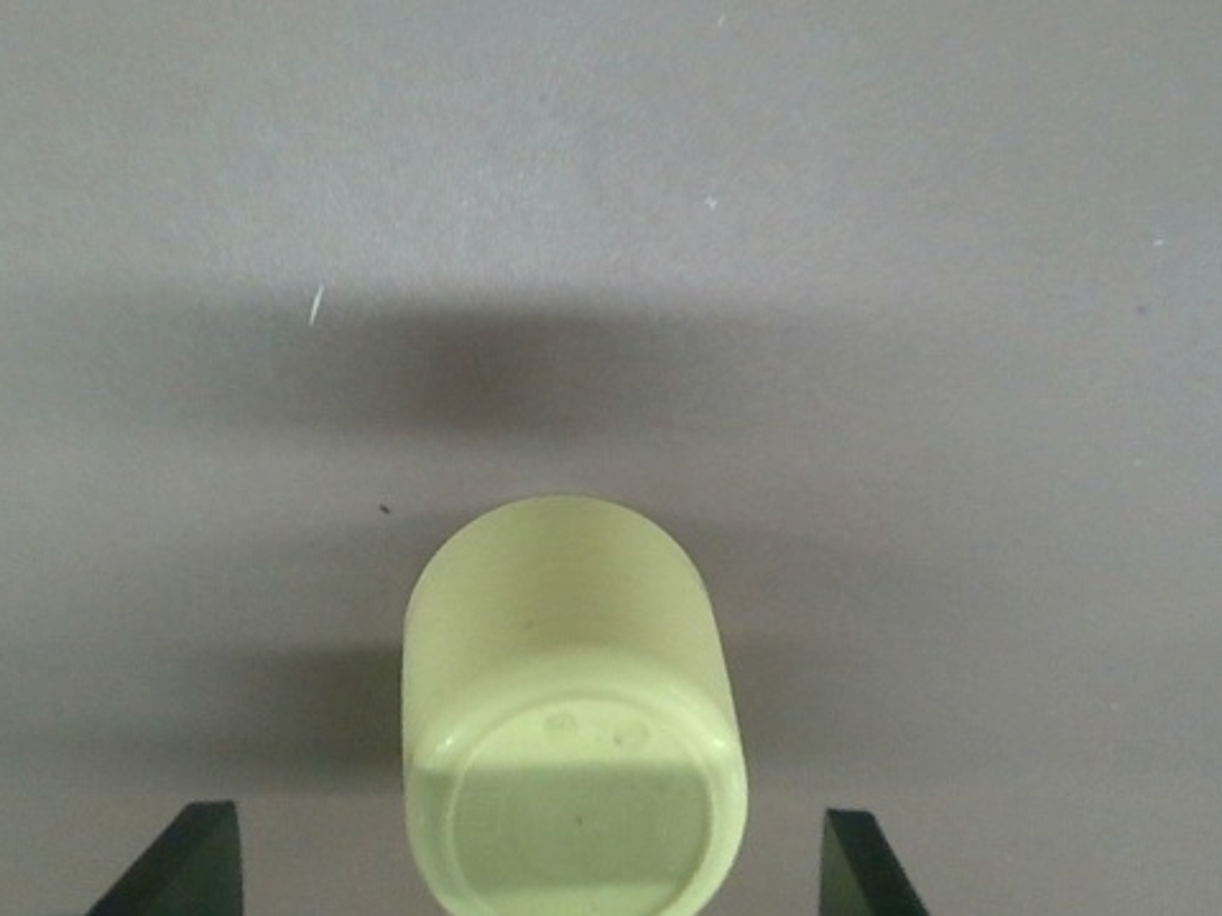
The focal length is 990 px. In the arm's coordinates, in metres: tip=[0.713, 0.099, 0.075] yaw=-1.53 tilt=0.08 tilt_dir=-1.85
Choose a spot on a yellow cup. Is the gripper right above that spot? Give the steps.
Yellow cup: pixel (567, 728)
Going straight down, the gripper lands at: (541, 832)
Error right in the image ≈ 0.005 m
Error up in the image ≈ 0.022 m
Image right, in the arm's axes = (cos(yaw), sin(yaw)) = (cos(-1.53), sin(-1.53)) = (0.041, -0.999)
Image up, in the arm's axes = (-sin(yaw), cos(yaw)) = (0.999, 0.041)
Move = error right · image right + error up · image up = 0.005 · (0.041, -0.999) + 0.022 · (0.999, 0.041) = (0.022, -0.004) m
Goal = tip + move = (0.713, 0.099) + (0.022, -0.004) = (0.735, 0.095) m
Distance to move = √(0.022² + (-0.004)²) = 0.022 m
Lined up (within 0.02 m)? 0.022 ≥ 0.02, so no
